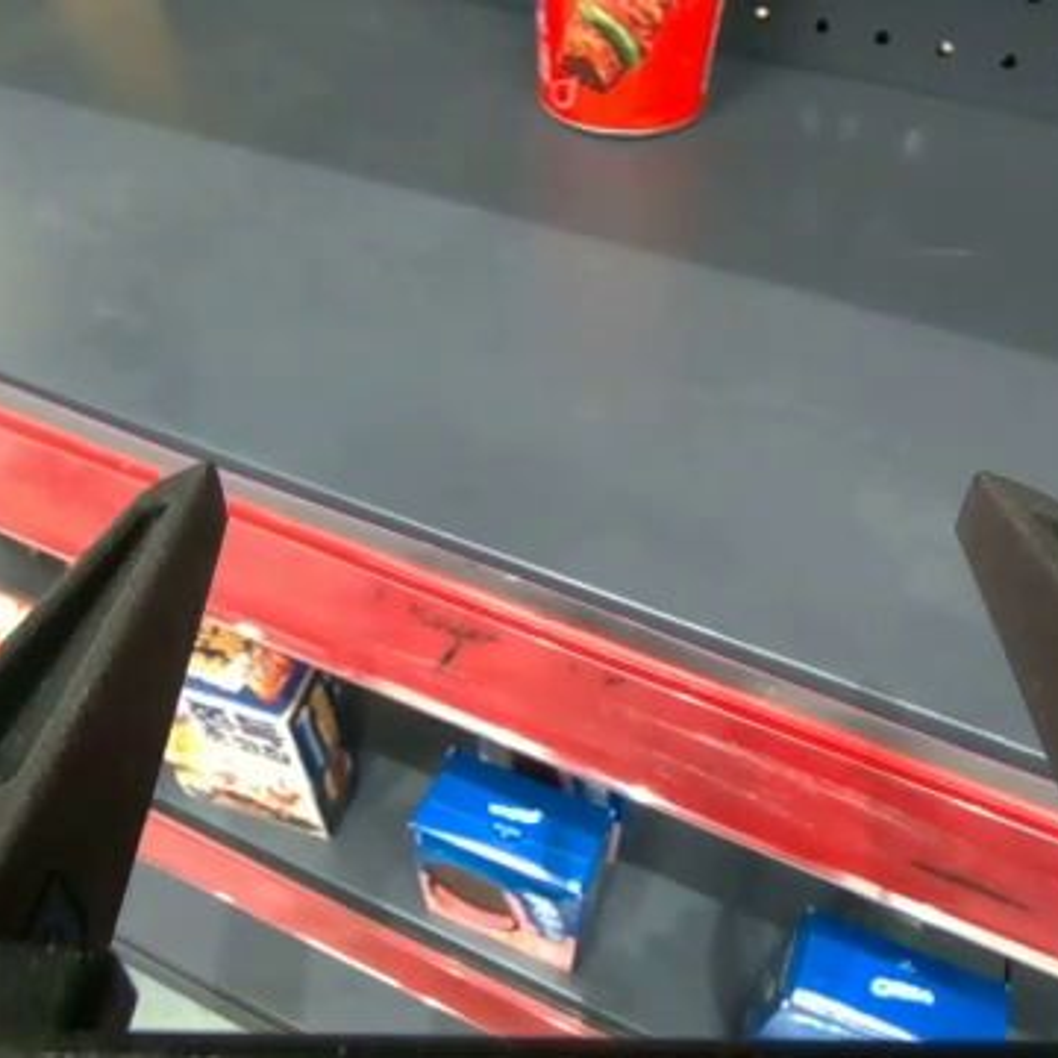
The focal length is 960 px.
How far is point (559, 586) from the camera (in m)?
0.249
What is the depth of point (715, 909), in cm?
53.8
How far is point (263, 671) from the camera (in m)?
0.489
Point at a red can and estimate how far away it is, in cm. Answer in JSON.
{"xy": [624, 48], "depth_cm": 35.9}
